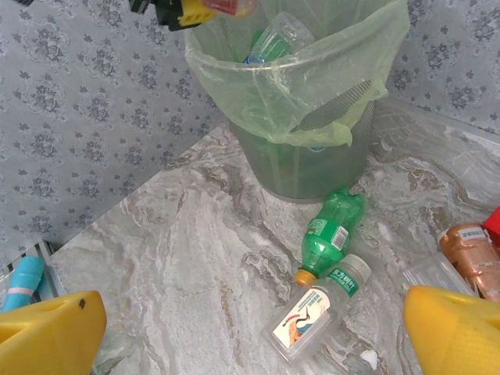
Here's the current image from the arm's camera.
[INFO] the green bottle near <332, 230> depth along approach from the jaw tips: 28.8 centimetres
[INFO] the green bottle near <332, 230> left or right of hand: right
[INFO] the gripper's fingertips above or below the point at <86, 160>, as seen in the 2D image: below
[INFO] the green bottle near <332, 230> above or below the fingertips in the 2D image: above
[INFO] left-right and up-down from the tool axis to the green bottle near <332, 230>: 11.3 centimetres right and 16.1 centimetres down
